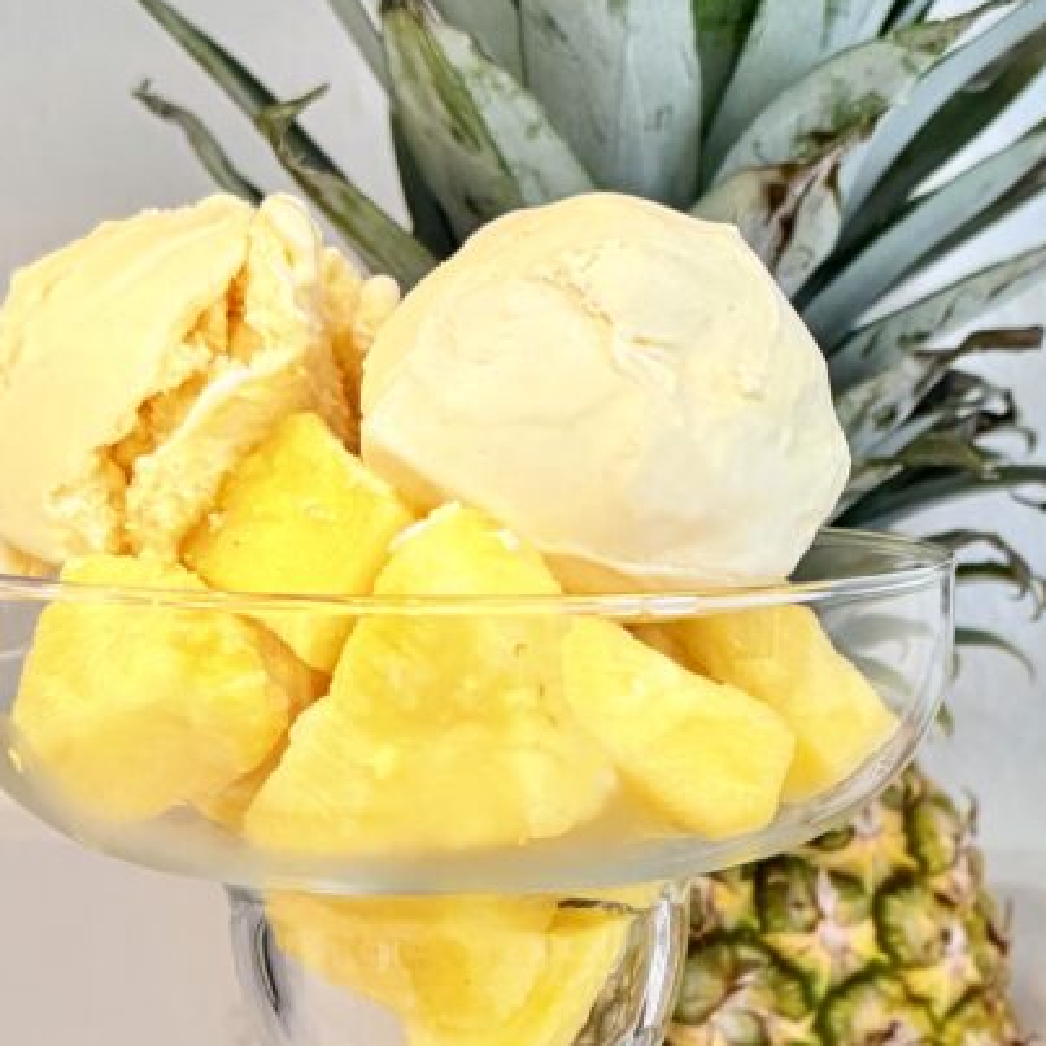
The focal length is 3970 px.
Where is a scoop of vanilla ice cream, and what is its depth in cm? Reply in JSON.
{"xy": [611, 395], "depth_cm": 45.8}
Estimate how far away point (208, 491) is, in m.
0.478
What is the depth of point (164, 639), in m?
0.458
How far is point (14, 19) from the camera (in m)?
0.769
